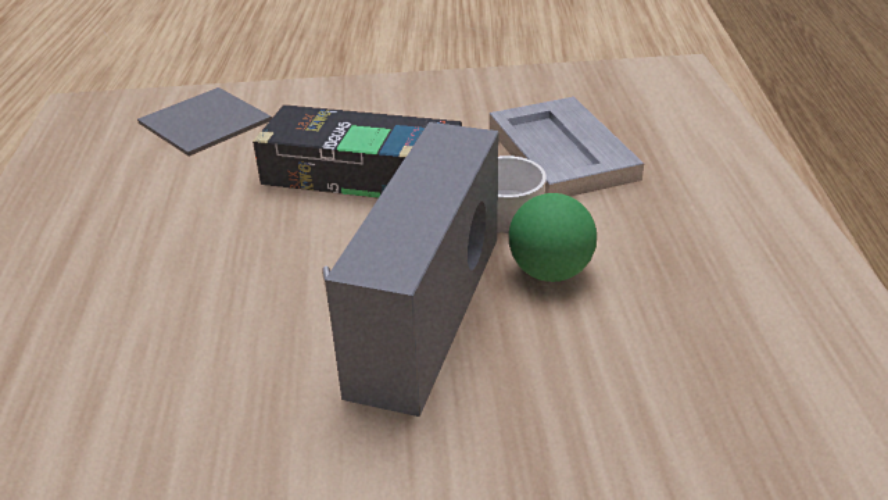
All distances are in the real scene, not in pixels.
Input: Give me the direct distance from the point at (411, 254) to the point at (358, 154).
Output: 14.0 cm
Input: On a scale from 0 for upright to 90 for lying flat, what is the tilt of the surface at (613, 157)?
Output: 90°
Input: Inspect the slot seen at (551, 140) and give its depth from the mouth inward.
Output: 0.5 cm
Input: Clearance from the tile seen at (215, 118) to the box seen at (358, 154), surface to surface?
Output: 3.4 cm
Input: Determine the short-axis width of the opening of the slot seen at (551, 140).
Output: 2.7 cm
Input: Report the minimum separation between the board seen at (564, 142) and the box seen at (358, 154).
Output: 2.9 cm
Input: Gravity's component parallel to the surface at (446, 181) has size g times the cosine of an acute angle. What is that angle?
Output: 90°
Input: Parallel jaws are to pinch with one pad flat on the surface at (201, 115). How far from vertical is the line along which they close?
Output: 0°
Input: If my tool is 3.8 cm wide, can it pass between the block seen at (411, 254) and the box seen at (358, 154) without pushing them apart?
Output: Nope
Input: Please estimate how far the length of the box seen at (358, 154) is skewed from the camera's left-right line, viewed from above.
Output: 14°
